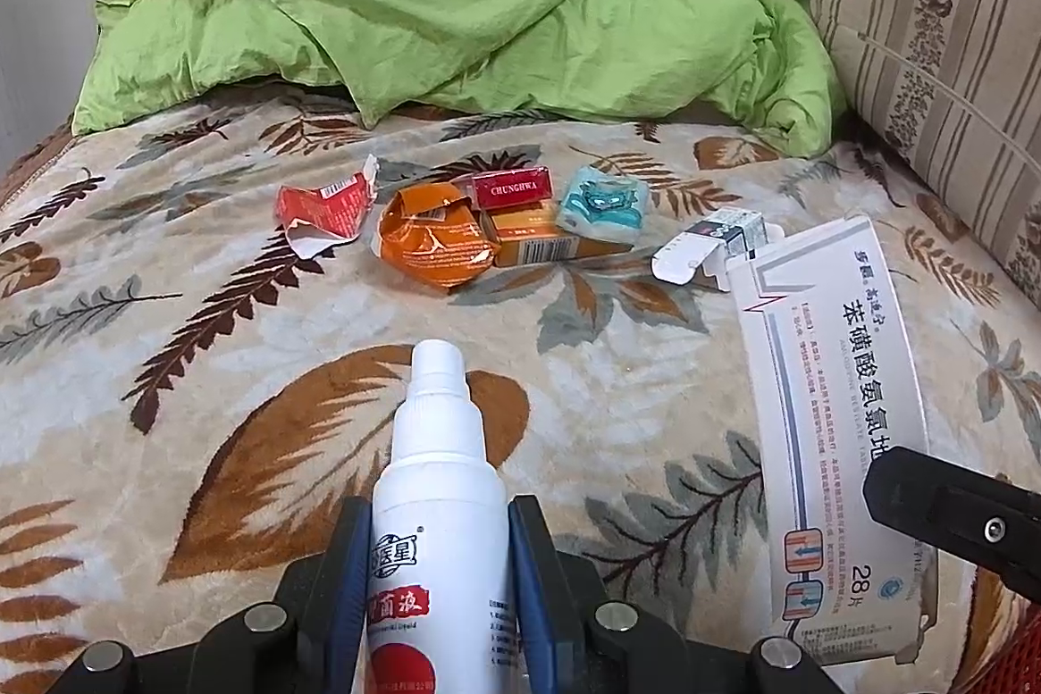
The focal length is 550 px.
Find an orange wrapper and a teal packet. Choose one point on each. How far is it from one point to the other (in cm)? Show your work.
Orange wrapper: at (431, 236), depth: about 31.0 cm
Teal packet: at (604, 204), depth: about 34.0 cm
Offset across the image: about 11.8 cm
Depth offset = 34.0 - 31.0 = 3.0 cm
Straight-line distance = sqrt(offset across the image^2 + depth offset^2) = sqrt(11.8^2 + 3.0^2) = 12.2 cm
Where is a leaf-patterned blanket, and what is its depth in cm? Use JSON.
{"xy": [113, 405], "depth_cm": 25.2}
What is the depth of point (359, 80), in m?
0.532
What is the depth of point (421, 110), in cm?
59.5
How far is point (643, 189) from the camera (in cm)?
35.6
